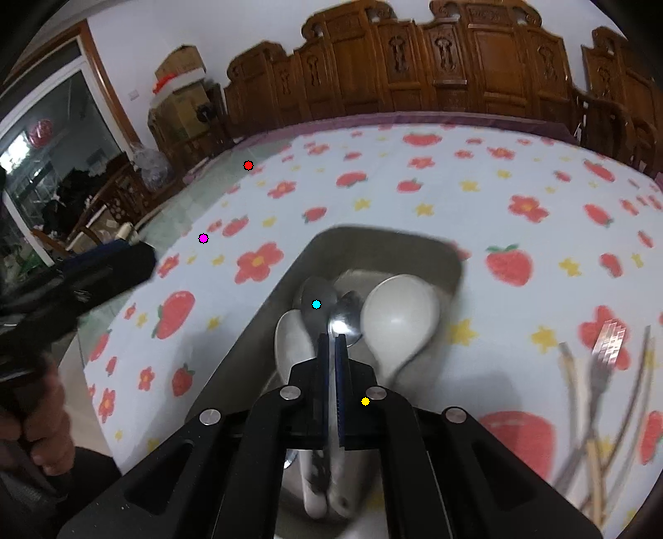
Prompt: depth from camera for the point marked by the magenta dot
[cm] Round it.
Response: The point marked by the magenta dot sits about 40 cm away.

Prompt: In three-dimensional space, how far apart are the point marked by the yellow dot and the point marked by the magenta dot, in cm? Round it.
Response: They're about 42 cm apart.

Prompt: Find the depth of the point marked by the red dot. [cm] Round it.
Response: Somewhere near 62 cm.

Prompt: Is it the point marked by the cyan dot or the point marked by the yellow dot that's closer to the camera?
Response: The point marked by the yellow dot, it seems.

